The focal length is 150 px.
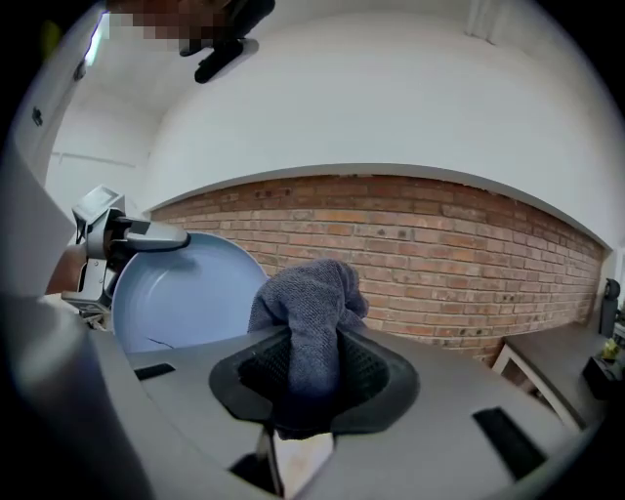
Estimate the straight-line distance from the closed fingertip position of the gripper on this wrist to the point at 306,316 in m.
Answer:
0.021

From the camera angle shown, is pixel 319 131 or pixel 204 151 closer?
pixel 319 131

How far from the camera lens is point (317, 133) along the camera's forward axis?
0.503m

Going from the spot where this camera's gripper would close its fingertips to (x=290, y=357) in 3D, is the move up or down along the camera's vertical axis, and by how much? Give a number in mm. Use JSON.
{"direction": "down", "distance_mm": 21}

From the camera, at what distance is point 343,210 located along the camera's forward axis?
64.3 centimetres

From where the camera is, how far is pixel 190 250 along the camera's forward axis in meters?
0.189

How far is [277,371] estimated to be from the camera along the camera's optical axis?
76mm

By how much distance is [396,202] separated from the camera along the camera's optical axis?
56.6cm

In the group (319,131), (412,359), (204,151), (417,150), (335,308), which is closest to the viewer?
(412,359)

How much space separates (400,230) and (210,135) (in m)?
1.323

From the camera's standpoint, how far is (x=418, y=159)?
0.386 m

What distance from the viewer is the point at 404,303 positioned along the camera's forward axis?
0.568 meters

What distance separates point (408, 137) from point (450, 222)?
0.388 m

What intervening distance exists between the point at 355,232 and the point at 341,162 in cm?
29.4

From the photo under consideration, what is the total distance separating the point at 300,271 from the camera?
0.325 ft

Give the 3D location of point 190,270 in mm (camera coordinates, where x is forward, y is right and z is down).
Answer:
(186, -189, 33)

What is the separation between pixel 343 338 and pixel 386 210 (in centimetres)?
61.4

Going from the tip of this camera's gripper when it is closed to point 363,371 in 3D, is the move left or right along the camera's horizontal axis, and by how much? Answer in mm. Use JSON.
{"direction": "right", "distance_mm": 35}

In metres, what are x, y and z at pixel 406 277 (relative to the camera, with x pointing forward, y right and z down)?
(0.564, 0.394, 0.124)

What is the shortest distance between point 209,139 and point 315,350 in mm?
1294

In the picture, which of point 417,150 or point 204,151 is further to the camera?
point 204,151

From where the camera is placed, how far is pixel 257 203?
80.6 cm

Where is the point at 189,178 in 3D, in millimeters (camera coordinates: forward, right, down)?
(864, -948, -539)

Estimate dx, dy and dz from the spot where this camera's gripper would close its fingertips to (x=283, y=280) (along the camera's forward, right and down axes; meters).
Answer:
(-0.009, -0.014, -0.031)

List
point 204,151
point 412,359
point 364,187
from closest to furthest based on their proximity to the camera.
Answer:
point 412,359 < point 364,187 < point 204,151

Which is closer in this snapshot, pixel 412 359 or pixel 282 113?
pixel 412 359

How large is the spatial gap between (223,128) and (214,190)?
463 mm
